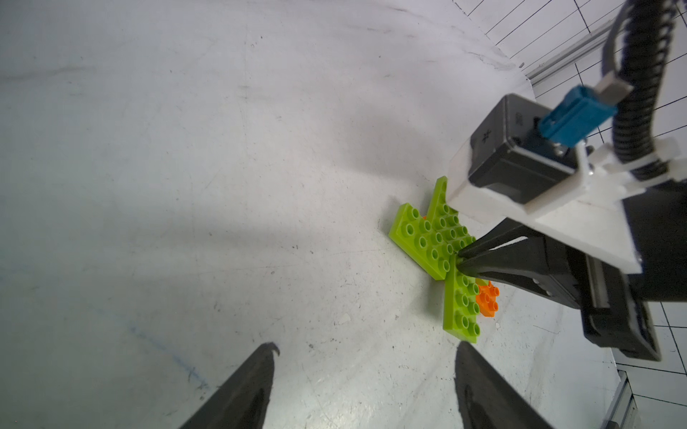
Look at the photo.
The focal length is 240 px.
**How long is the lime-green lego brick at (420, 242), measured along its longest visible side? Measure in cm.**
6.3

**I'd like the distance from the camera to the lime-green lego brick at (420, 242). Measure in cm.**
19.7

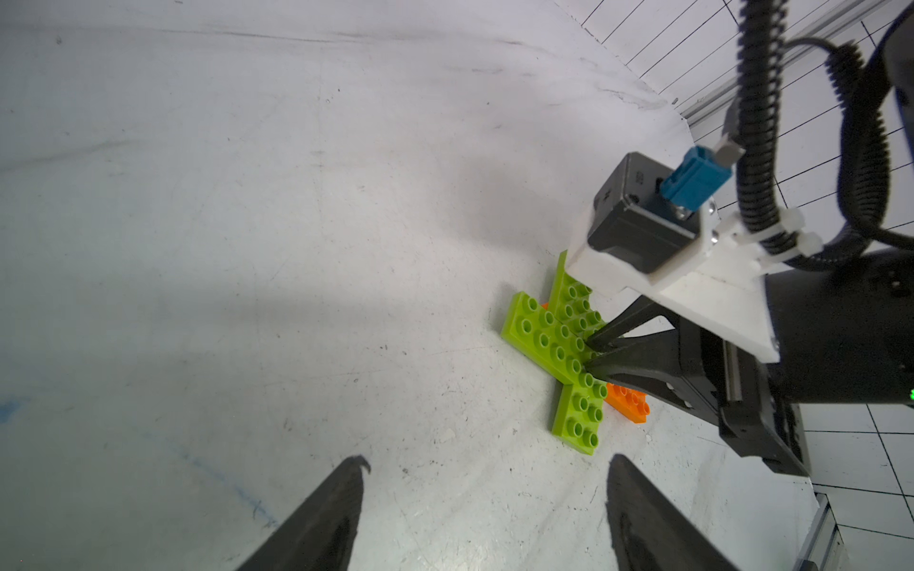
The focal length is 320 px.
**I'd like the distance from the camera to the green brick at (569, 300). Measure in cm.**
23.9

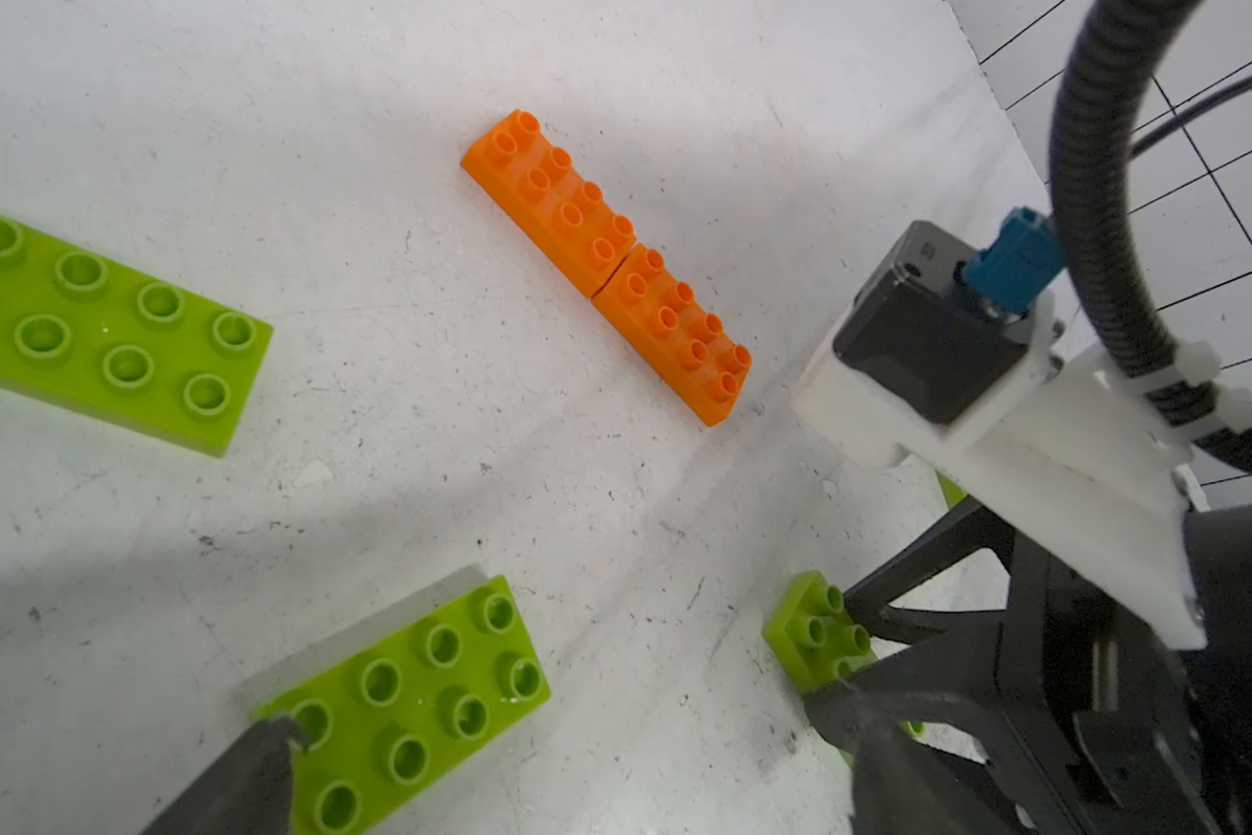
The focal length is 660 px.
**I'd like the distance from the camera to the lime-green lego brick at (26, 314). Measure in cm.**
13.6

